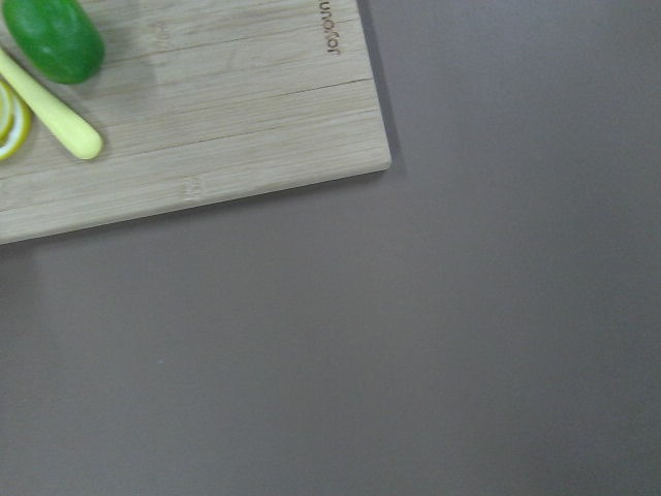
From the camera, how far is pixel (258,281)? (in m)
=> 0.352 metres
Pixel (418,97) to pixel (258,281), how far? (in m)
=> 0.183 metres
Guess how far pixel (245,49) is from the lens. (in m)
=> 0.341 metres
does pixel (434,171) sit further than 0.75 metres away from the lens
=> Nope
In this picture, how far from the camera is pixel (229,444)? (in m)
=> 0.346 metres
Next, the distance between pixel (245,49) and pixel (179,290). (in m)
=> 0.179 metres
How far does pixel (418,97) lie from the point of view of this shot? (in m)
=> 0.363 metres
